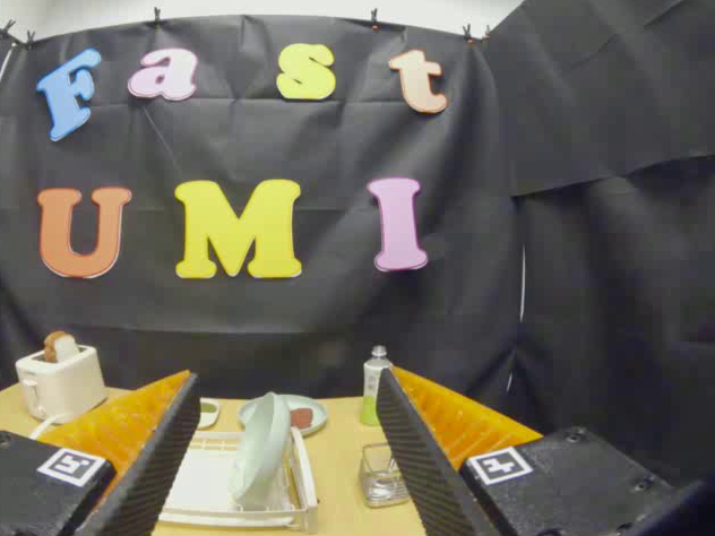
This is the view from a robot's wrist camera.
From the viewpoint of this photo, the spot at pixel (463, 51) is 1098 mm away.
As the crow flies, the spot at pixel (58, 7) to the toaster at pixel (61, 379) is 1701 mm.
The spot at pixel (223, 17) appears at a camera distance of 887 mm.
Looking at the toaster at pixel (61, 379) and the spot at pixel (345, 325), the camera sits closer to the toaster at pixel (61, 379).
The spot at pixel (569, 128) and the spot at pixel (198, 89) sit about 1080 mm from each other.
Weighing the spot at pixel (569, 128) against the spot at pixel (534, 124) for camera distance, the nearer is the spot at pixel (569, 128).
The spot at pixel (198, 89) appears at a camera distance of 884 mm.
